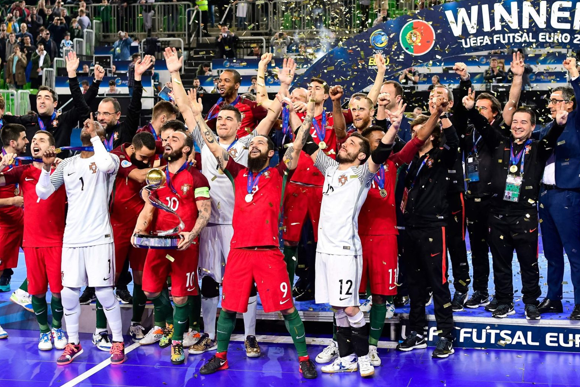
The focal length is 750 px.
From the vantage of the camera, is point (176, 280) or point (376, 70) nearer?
point (176, 280)

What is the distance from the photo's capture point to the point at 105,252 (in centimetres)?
678

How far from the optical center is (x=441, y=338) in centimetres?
681

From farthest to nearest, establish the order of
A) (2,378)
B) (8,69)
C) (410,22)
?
1. (8,69)
2. (410,22)
3. (2,378)

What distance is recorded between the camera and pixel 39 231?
6985 millimetres

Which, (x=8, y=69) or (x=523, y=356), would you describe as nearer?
(x=523, y=356)

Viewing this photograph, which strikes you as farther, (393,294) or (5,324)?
(5,324)

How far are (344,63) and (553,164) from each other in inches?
96.9

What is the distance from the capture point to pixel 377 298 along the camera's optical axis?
258 inches

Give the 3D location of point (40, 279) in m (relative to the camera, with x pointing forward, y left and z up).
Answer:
(6.97, 2.33, -0.80)

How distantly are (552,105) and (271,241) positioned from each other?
2.95 m

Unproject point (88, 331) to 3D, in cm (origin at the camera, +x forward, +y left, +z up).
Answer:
(777, 209, -143)

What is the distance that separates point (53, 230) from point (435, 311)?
3.63 metres

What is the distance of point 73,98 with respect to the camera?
750 cm

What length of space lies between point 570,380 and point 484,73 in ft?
35.3

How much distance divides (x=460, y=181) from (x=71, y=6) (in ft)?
63.4

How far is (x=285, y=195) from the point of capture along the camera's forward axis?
23.9 ft

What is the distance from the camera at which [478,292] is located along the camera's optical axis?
298 inches

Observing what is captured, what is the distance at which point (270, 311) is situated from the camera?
20.4 ft

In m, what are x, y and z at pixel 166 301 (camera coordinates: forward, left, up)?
(7.20, 1.19, -1.04)

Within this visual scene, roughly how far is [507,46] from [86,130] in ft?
14.2

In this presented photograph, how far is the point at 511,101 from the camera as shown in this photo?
725 centimetres

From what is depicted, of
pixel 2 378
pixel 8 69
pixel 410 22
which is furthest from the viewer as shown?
pixel 8 69
